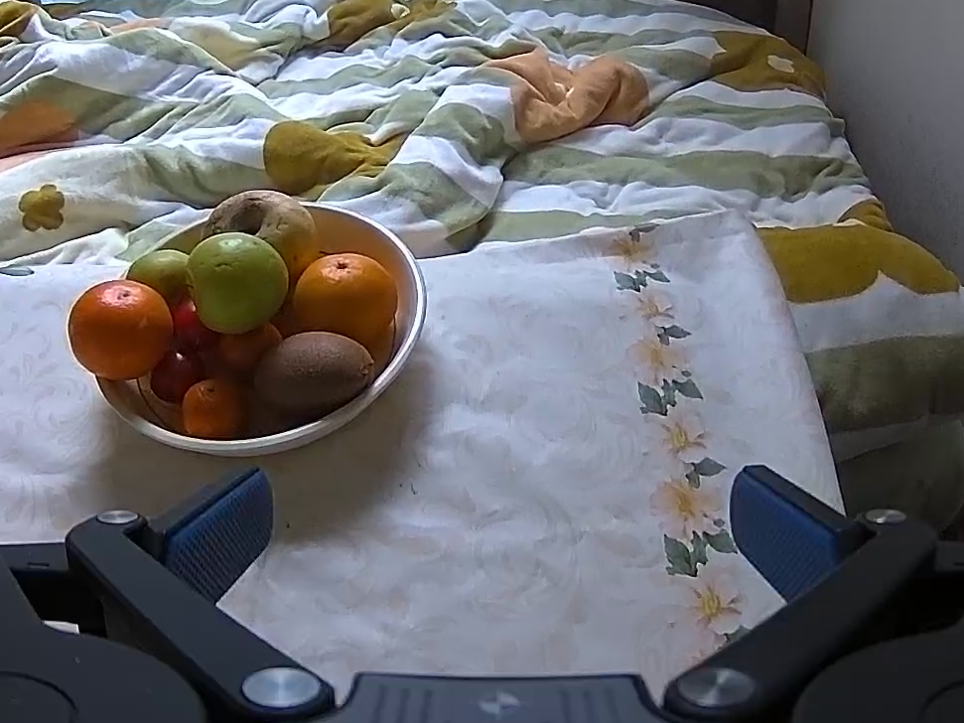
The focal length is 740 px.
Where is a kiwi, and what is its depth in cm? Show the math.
Location: (312, 374)
Edges: (266, 404), (357, 342)
Span in the image = √((357 - 266)² + (404 - 342)²) = 110 px
Real span ≈ 5.6 cm
Distance = focal length × real span / span in the image = 740 × 5.6 / 110 = 37.7 cm
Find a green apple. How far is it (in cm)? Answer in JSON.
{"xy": [234, 272], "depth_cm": 36.2}
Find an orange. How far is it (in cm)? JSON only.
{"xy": [118, 326], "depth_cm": 34.6}
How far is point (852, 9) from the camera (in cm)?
112.0
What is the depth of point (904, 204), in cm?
101.9
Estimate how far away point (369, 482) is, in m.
0.364
